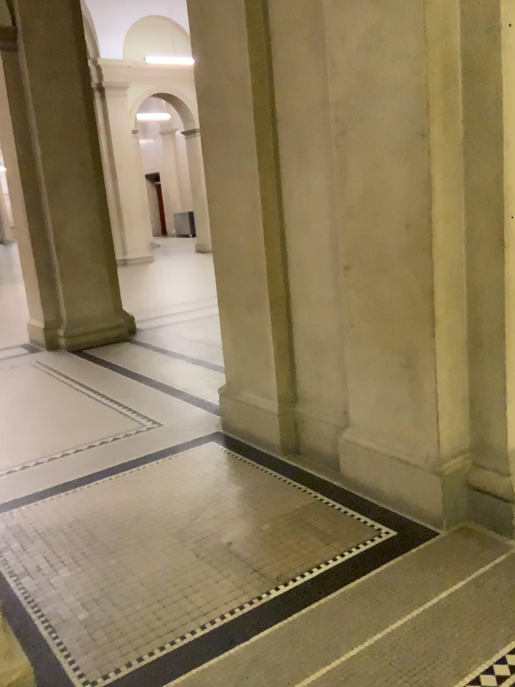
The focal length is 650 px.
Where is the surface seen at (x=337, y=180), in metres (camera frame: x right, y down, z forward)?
(0.35, -0.73, 2.85)

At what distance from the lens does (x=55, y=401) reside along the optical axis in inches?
192

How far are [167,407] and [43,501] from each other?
1.38 metres

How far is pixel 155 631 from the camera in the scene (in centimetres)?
220

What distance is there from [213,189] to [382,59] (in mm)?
1368

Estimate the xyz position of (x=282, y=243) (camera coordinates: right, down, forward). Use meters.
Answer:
(0.13, -0.53, 3.41)

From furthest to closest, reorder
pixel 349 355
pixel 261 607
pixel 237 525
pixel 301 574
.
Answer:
1. pixel 349 355
2. pixel 237 525
3. pixel 301 574
4. pixel 261 607

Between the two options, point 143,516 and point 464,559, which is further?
point 143,516

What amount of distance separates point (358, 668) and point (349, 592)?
1.21 feet

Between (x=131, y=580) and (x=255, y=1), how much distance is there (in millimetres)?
2715

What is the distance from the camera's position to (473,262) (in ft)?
8.35

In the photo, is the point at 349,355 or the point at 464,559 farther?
the point at 349,355

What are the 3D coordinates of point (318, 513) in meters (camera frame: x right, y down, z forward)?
(0.27, 0.76, 2.90)

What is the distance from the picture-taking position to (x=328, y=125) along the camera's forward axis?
2.83m

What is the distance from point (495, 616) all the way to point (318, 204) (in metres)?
1.88

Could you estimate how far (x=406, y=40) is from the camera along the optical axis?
237 centimetres

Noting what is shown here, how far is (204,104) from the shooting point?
11.5ft

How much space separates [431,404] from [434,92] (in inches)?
48.1

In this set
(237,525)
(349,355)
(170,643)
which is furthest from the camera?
(349,355)

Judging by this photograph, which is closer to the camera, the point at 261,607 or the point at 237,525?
the point at 261,607

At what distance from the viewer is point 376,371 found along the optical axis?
289 cm

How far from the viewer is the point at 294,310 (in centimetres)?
346

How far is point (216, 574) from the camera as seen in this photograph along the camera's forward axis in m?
2.49
